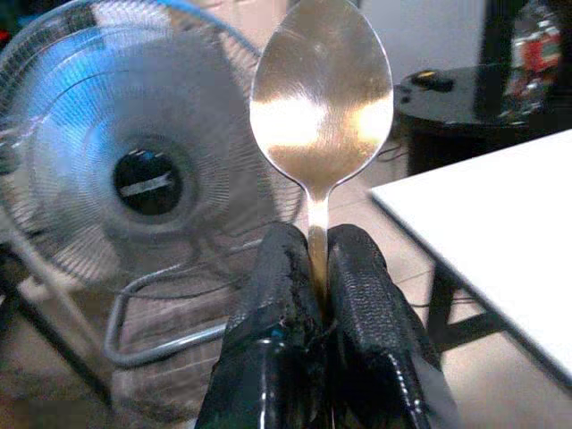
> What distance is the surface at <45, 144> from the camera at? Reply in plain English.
Seen from the camera, the surface at <45, 144> lies at a depth of 17.8 in.
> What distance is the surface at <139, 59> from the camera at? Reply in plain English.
Seen from the camera, the surface at <139, 59> lies at a depth of 17.6 in.
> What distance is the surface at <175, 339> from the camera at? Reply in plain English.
Seen from the camera, the surface at <175, 339> lies at a depth of 23.8 in.
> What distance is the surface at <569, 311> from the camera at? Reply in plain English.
Seen from the camera, the surface at <569, 311> lies at a depth of 10.0 in.
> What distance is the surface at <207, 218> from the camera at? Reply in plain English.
Seen from the camera, the surface at <207, 218> lies at a depth of 20.4 in.
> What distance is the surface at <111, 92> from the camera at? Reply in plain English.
Seen from the camera, the surface at <111, 92> lies at a depth of 17.6 in.
